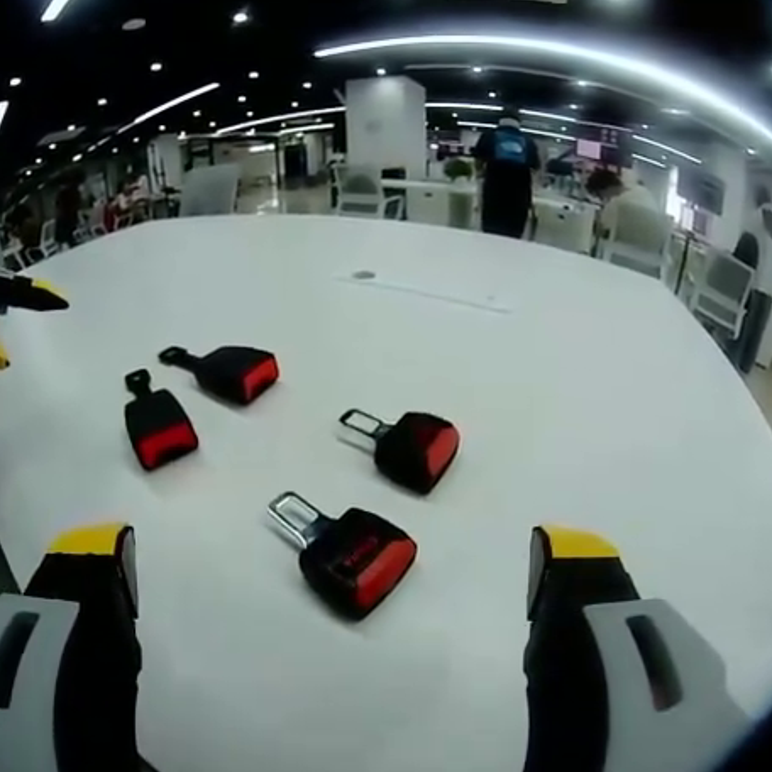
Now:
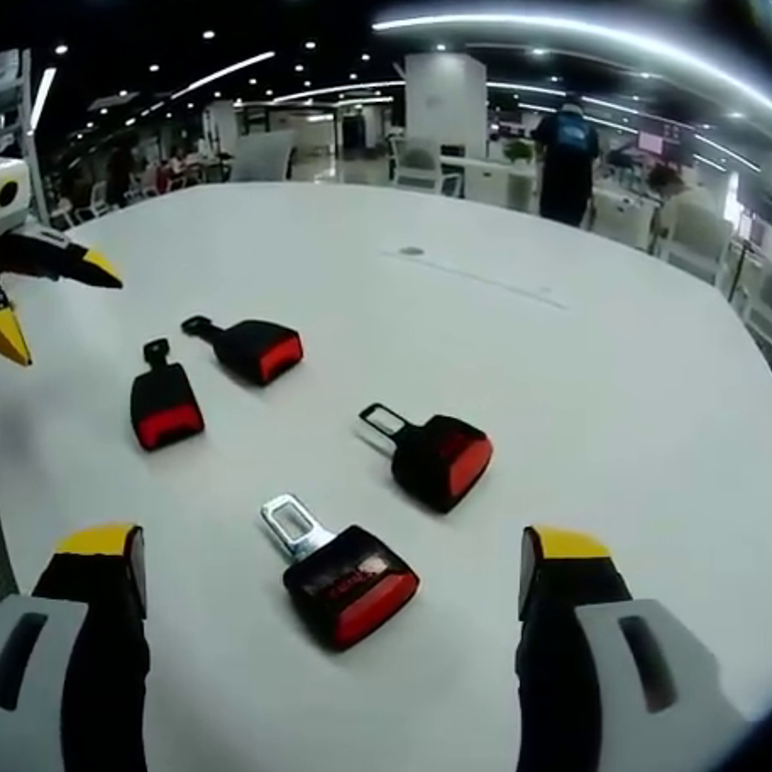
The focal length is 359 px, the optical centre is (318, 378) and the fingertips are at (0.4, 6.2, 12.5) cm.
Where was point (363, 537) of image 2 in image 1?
[363, 516]
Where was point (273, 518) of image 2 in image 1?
[278, 514]
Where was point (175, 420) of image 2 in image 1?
[172, 439]
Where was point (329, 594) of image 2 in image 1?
[345, 565]
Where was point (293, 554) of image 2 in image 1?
[301, 541]
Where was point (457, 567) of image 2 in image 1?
[446, 533]
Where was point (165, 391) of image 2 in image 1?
[157, 414]
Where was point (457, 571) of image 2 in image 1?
[446, 536]
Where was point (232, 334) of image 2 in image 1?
[210, 360]
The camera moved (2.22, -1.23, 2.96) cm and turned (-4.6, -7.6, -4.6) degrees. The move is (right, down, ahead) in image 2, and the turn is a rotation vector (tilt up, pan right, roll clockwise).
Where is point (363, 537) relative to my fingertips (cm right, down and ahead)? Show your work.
In image 1: (363, 516)
Lens distortion: too large to triangulate
Estimated depth ≈ 15.6 cm
Right of the camera ≈ 2.1 cm
Down from the camera ≈ 7.5 cm
Offset = (right, down, depth) - fingertips = (2.1, 7.5, 15.6) - (0.4, 6.2, 12.5) = (1.7, 1.3, 3.1) cm
Would closing now pinch that exact spot? no
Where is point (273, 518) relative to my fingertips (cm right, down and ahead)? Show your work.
In image 1: (278, 514)
Lens distortion: small
Corrected for the turn = (278, 514) rotated by (4.6, 7.6, 4.6) degrees = (317, 479)
Parallax in x = 317 - 273 = 44 px
Pixels from centre = 317 - 318 = -1 px
Depth = (focal length * move right - pixels from centre * move ahead) / parallax = (359 * 2.22 - (-1) * 2.96) / 44 = (796.98 - (-2.96)) / 44 = 799.94 / 44 = 18.2 cm
Right of the camera ≈ -2.4 cm
Down from the camera ≈ 7.6 cm
Offset = (right, down, depth) - fingertips = (-2.4, 7.6, 18.2) - (0.4, 6.2, 12.5) = (-2.8, 1.4, 5.7) cm
Would closing now pinch that exact spot? no
